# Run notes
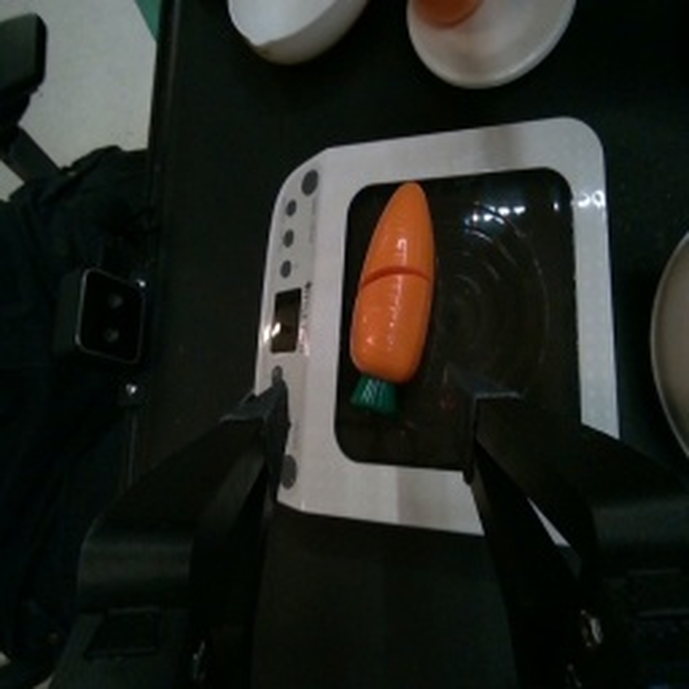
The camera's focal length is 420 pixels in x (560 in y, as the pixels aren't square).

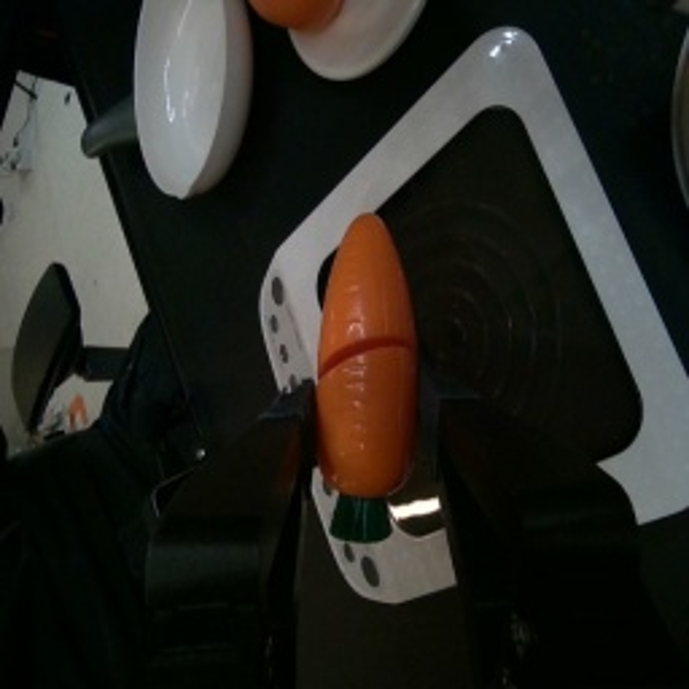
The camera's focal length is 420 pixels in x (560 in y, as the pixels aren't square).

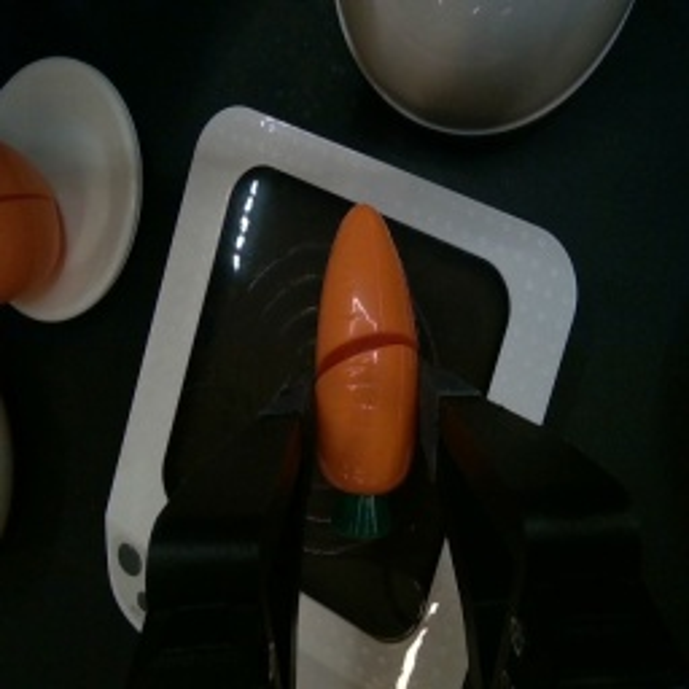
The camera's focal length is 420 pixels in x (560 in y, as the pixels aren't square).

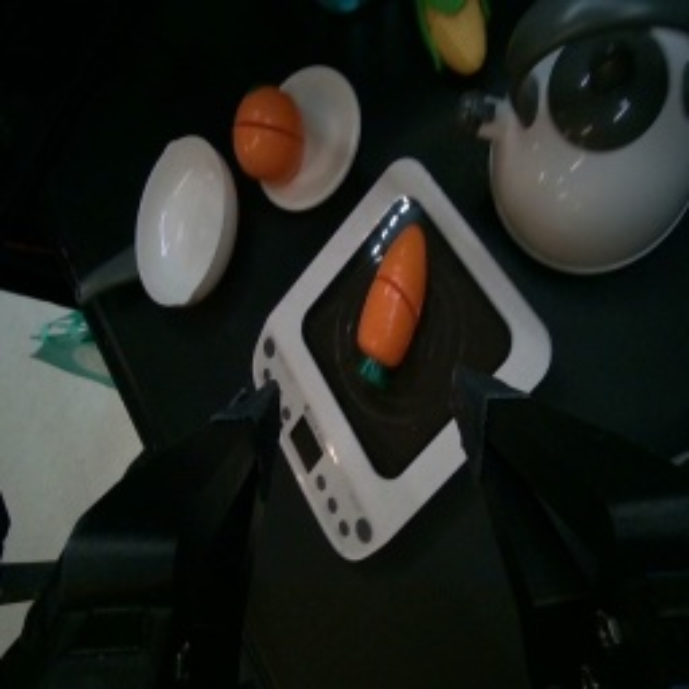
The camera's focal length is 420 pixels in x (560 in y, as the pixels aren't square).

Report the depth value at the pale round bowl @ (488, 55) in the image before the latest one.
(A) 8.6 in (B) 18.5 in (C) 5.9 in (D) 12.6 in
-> C
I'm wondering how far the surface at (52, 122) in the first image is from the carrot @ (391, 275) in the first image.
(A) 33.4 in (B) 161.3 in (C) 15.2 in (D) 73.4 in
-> D
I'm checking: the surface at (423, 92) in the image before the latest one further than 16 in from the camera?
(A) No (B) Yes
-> A
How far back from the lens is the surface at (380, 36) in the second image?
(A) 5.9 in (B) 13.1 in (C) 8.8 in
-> C
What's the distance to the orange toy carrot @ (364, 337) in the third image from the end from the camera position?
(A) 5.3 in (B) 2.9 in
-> A
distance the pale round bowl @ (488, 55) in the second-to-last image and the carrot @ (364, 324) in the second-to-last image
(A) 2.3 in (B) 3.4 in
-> B
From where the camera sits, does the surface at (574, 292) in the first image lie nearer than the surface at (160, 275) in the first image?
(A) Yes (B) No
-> A
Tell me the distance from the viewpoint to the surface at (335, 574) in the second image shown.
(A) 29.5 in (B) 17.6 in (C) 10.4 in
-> C
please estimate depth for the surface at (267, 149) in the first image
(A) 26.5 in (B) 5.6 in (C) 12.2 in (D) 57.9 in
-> C
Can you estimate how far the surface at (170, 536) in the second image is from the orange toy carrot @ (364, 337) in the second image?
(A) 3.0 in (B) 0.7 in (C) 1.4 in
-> A
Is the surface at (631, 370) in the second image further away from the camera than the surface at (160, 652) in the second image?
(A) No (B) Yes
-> B
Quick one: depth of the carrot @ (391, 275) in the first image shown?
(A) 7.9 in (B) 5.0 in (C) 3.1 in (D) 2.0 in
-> A
